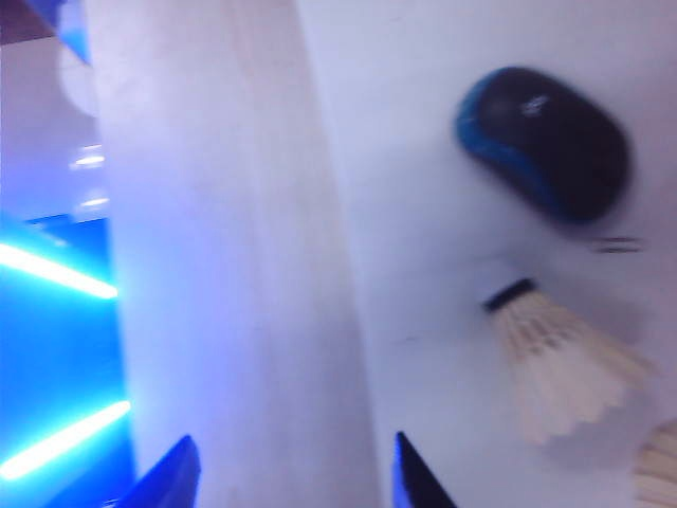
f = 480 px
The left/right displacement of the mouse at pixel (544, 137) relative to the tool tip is 10.4 cm right.
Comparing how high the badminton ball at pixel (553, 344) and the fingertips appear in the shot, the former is higher.
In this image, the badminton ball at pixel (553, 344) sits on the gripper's right.
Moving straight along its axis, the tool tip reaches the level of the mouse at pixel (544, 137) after 17.2 cm.
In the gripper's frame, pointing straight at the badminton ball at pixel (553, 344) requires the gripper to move down.
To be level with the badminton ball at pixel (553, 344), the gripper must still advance 11.2 cm.
